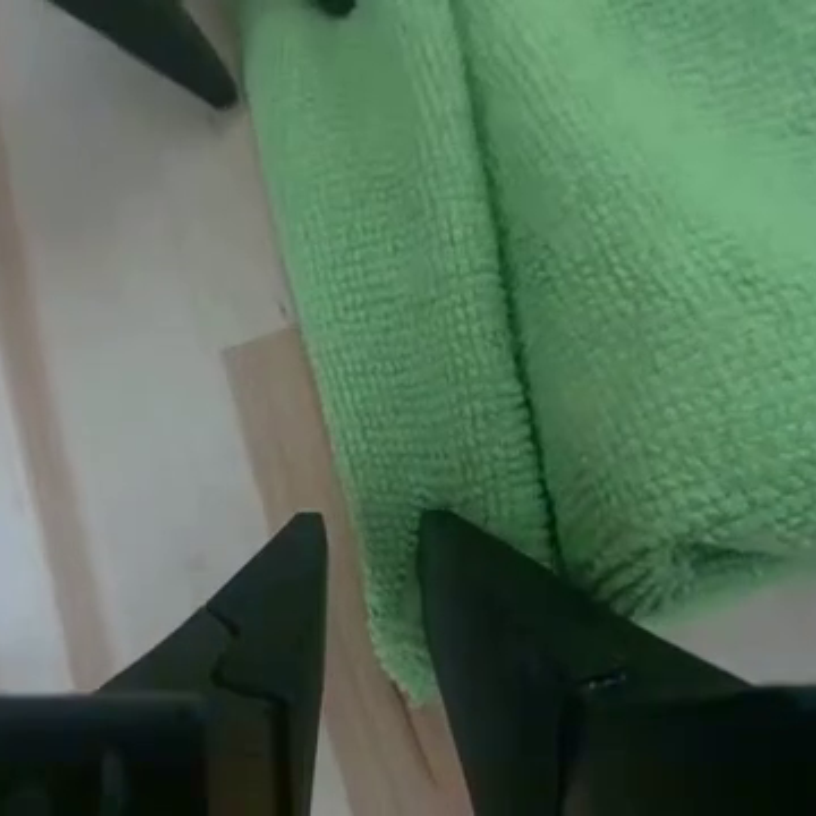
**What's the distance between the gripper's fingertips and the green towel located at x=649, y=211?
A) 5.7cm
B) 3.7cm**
A) 5.7cm

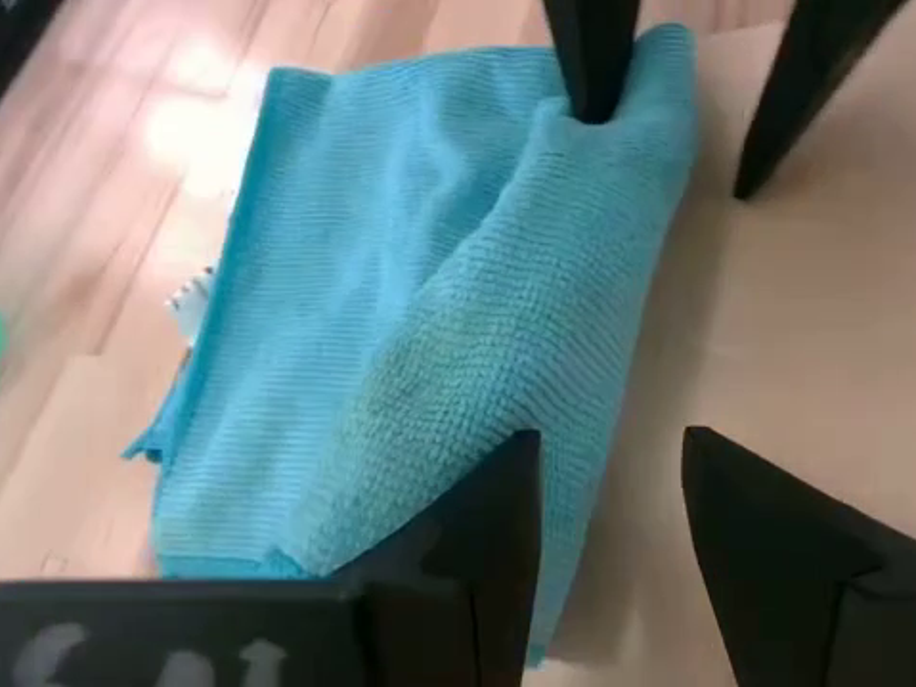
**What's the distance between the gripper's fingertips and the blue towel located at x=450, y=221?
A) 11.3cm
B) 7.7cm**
B) 7.7cm

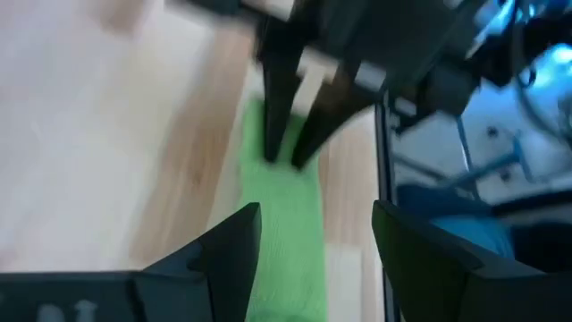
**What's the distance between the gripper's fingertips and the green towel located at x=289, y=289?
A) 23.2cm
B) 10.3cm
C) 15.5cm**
B) 10.3cm

